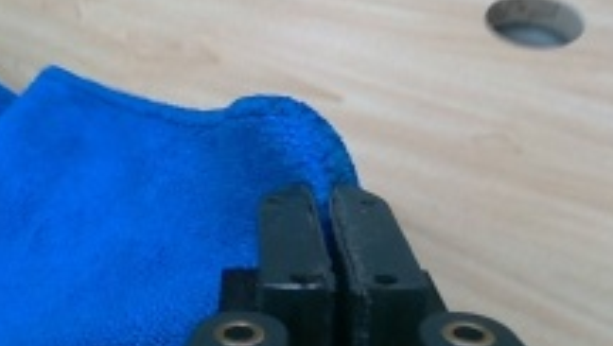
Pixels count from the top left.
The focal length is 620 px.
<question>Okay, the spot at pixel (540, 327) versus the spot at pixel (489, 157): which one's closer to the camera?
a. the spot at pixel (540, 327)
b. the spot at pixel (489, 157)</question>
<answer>a. the spot at pixel (540, 327)</answer>
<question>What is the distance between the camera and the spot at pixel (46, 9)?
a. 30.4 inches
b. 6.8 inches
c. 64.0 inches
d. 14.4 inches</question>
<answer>d. 14.4 inches</answer>
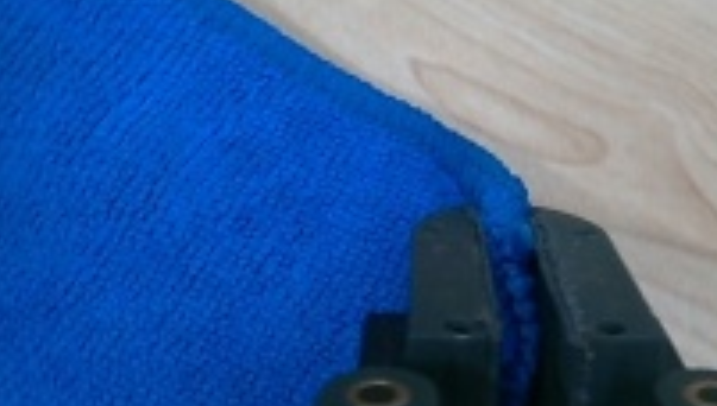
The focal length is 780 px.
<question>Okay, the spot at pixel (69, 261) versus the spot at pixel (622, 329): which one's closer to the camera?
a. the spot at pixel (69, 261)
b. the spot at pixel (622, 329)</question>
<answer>b. the spot at pixel (622, 329)</answer>
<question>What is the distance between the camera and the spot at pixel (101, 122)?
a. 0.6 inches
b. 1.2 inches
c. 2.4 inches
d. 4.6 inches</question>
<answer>d. 4.6 inches</answer>
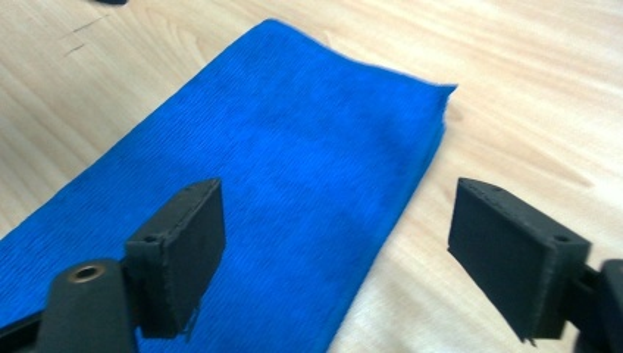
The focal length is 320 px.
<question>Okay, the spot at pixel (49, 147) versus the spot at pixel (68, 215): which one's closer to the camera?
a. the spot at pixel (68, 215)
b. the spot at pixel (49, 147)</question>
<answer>a. the spot at pixel (68, 215)</answer>
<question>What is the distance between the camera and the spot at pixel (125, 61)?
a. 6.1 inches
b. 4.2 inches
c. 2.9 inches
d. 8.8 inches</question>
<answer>d. 8.8 inches</answer>
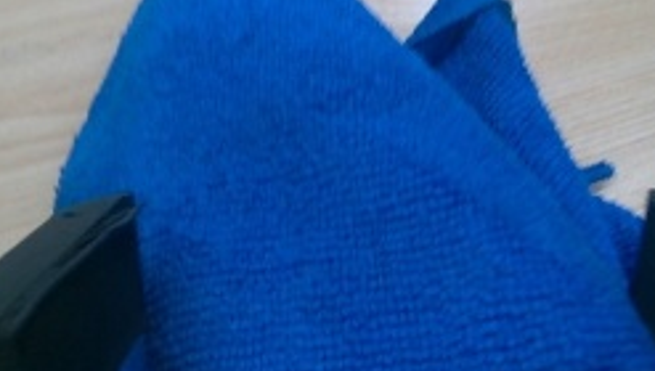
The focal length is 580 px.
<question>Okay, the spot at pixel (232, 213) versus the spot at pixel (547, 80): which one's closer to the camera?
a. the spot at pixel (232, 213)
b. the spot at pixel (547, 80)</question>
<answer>a. the spot at pixel (232, 213)</answer>
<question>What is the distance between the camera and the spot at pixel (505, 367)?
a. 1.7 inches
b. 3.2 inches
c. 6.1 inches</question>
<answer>b. 3.2 inches</answer>
